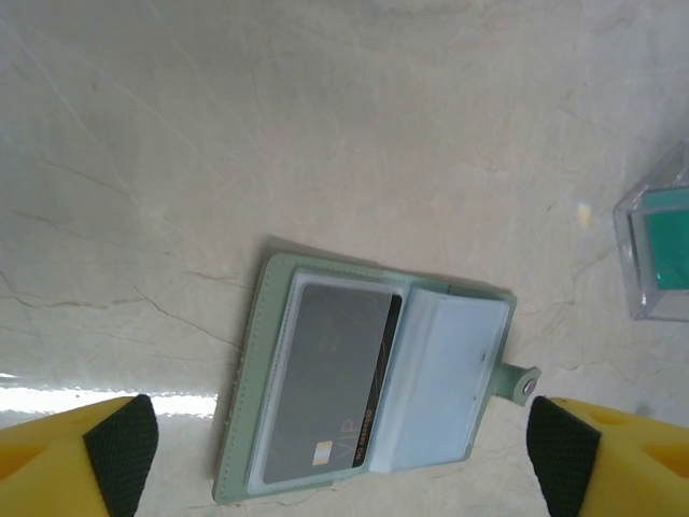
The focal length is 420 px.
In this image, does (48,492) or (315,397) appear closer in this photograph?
(48,492)

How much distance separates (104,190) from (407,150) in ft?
0.398

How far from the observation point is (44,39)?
118mm

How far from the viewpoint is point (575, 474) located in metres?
0.076

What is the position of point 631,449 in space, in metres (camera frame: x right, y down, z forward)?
(0.046, 0.030, 0.066)

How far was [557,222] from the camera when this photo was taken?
0.254 m

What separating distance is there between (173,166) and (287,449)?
0.399ft

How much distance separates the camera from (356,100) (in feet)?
0.560

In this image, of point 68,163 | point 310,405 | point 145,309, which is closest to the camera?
point 68,163

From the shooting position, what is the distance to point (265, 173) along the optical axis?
0.159 meters

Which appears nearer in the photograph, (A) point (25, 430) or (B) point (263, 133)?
(A) point (25, 430)

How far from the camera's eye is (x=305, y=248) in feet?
0.570

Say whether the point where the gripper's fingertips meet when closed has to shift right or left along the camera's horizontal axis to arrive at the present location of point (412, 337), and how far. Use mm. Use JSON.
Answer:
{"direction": "right", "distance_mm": 35}

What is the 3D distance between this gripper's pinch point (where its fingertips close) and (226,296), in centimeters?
8.4

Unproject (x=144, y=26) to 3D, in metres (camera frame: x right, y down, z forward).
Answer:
(-0.060, -0.072, 0.129)

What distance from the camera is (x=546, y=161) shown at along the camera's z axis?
0.237 meters

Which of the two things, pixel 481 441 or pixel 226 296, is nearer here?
pixel 226 296

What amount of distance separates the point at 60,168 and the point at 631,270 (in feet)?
1.153

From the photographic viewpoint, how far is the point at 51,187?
12.6cm

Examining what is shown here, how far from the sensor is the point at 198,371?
0.162 m

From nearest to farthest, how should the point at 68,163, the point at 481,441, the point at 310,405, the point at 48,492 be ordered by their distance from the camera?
the point at 48,492, the point at 68,163, the point at 310,405, the point at 481,441

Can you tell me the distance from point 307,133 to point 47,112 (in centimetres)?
8.4

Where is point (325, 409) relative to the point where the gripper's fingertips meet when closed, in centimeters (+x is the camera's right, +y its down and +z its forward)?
(-0.6, 3.0, 9.0)

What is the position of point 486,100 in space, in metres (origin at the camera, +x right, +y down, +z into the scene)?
(0.072, -0.078, 0.205)

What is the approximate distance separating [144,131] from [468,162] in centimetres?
14.6

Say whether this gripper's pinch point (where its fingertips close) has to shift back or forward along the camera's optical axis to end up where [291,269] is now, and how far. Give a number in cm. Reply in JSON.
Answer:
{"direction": "forward", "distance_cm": 7.3}

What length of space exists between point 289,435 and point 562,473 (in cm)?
12.0
